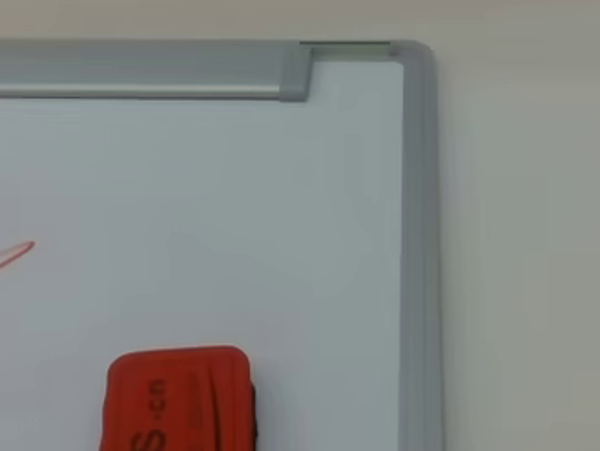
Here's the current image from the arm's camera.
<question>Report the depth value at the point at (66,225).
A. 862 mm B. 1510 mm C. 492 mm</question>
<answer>C</answer>
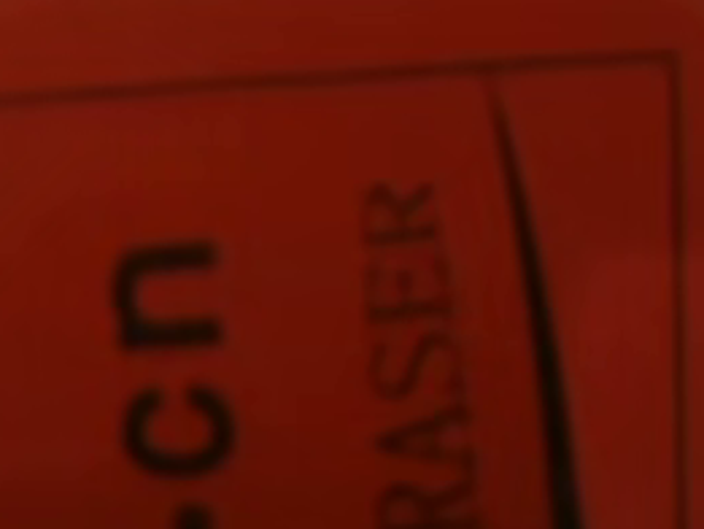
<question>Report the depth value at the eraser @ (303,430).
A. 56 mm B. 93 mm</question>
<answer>B</answer>
